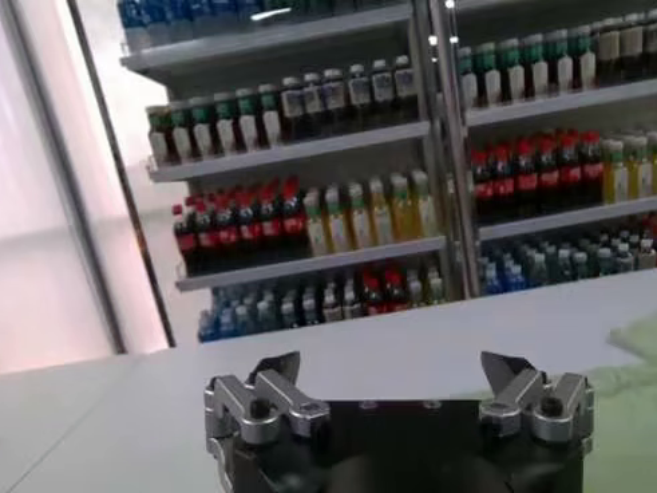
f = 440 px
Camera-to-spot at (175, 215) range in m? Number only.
1.45
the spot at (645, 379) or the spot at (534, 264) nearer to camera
spot at (645, 379)
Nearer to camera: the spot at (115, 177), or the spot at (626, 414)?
spot at (626, 414)
